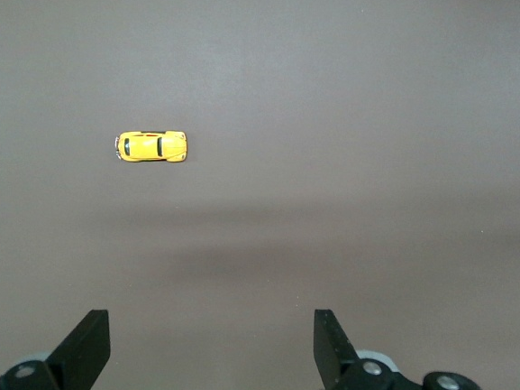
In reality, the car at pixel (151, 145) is 43 millimeters wide.
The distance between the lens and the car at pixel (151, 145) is 531 millimeters.
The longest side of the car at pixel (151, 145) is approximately 109 millimeters.
